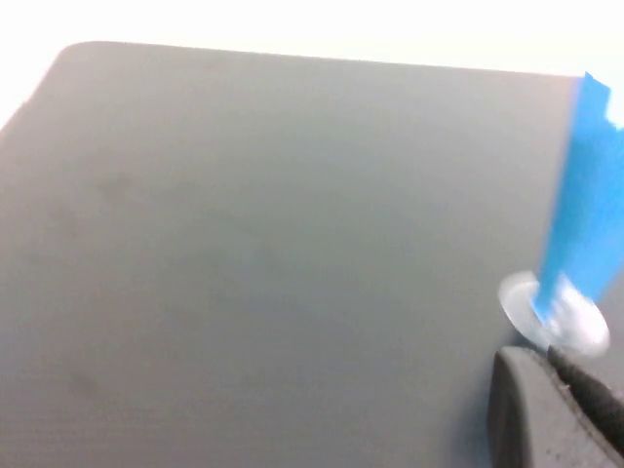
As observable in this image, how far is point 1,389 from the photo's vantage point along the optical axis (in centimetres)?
24.0

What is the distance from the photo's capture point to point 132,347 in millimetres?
265

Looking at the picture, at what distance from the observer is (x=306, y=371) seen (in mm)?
264

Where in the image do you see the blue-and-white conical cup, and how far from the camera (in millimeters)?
(585,214), 255 millimeters

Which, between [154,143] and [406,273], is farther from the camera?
[154,143]

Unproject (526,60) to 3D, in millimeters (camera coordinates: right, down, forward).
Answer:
(214, -180, 603)

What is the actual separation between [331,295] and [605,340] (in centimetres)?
14.0

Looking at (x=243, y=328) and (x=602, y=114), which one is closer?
(x=602, y=114)

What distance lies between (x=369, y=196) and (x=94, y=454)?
0.232 m

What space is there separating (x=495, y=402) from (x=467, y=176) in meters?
0.331

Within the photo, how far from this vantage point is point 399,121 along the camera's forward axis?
48.9 centimetres

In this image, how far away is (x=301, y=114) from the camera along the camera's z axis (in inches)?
18.87

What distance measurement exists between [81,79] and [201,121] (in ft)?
0.388

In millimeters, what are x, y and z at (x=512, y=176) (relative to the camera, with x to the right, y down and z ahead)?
(144, -46, 433)

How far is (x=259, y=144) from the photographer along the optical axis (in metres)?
0.430

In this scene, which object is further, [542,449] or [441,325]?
[441,325]

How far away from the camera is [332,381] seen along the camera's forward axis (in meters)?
0.261

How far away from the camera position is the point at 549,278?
28.7 cm
